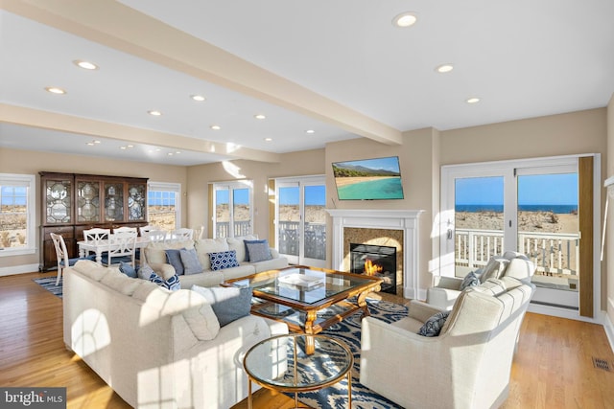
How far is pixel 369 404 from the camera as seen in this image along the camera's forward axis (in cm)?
219

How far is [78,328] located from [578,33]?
14.6ft

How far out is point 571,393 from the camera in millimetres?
2389

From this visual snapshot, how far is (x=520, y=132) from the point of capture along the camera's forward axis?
4.20 metres

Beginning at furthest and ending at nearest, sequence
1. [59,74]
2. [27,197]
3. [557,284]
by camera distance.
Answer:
[27,197] > [557,284] > [59,74]

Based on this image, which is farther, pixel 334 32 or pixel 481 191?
pixel 481 191

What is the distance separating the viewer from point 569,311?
394cm

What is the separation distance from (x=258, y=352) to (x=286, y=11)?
6.94ft

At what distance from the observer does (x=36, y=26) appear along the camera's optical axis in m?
2.02

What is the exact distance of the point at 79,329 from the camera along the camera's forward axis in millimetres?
2715

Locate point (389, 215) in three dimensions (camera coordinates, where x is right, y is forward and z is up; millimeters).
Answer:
(1304, 4953, -166)

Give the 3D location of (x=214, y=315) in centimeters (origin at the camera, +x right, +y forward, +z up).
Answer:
(-61, 208, -73)

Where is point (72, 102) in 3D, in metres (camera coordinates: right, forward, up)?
(-2.56, 3.44, 1.12)

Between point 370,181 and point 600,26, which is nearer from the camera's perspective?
point 600,26

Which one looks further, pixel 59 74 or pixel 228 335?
pixel 59 74

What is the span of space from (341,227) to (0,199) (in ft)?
22.3

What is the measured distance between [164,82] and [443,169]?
3.91 meters

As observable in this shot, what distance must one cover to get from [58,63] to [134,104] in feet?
3.33

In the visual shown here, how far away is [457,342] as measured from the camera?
6.12ft

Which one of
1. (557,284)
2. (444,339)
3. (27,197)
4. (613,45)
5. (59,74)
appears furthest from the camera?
(27,197)

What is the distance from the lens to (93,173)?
736cm

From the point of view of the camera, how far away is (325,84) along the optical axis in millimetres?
2986

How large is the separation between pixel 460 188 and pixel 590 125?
5.24 ft
